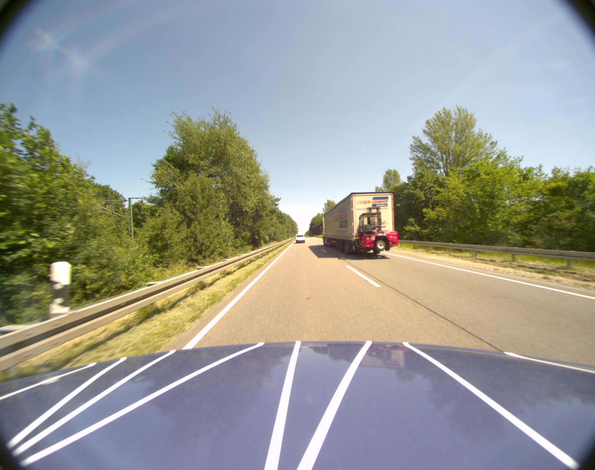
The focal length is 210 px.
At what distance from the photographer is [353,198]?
1208 cm

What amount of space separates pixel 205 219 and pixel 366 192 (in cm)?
982

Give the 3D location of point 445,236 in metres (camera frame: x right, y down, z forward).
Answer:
(13.87, -0.07, 19.69)

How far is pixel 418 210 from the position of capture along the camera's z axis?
1142 inches

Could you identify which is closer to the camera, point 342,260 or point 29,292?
point 29,292

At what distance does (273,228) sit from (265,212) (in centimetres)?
1749

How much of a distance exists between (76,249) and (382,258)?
1329cm

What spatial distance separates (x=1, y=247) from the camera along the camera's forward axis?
336cm

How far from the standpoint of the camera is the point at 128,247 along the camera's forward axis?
26.7 ft

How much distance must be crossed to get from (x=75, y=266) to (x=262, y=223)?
2134 cm

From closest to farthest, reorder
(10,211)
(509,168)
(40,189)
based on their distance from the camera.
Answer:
(10,211)
(40,189)
(509,168)

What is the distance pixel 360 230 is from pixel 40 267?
10.7m

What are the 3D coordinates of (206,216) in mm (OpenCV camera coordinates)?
(-5867, -1364, 13378)

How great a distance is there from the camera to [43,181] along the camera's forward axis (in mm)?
4608

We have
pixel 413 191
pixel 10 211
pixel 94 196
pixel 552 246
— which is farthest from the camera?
pixel 413 191

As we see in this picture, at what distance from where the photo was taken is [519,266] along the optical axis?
9.49 meters

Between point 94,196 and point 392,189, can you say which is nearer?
point 94,196

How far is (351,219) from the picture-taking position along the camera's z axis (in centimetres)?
1282

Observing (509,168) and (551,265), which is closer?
(551,265)

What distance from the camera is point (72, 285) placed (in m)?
4.50

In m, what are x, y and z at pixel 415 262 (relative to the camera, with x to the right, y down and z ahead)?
(5.96, 1.31, 10.71)

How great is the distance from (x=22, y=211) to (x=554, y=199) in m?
22.9

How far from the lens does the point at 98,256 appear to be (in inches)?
206
